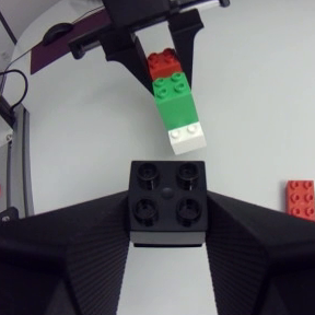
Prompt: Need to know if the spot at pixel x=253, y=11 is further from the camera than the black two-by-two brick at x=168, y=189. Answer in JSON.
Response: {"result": true}

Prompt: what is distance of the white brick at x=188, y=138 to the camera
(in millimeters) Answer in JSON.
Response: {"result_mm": 227}

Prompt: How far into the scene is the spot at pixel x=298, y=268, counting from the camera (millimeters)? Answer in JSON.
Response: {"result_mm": 42}

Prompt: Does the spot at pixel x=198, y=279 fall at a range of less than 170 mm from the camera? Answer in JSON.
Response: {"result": false}

